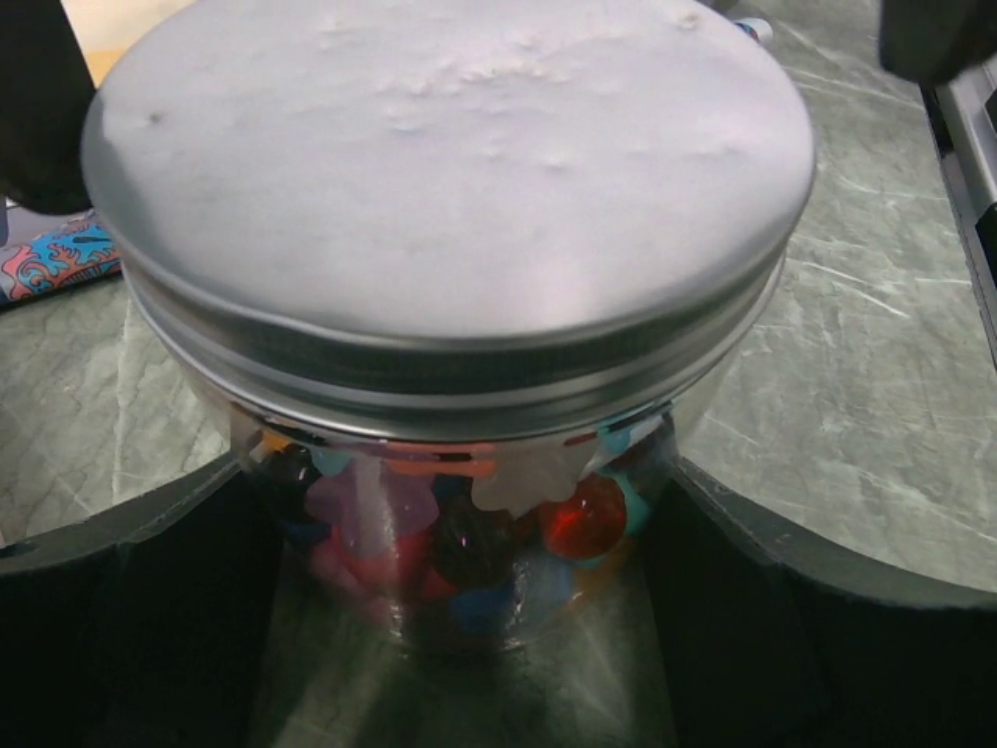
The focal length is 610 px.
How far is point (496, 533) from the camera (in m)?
0.082
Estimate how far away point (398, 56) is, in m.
0.074
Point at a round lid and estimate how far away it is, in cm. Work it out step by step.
Pixel: (413, 218)
Edges: (103, 220), (795, 220)
Apparent span = 795 - 103 = 692 px
Actual span ~ 6.6 cm
Distance = focal length * actual span / apparent span = 610 * 6.6 / 692 = 5.8 cm
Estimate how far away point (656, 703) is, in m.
0.122
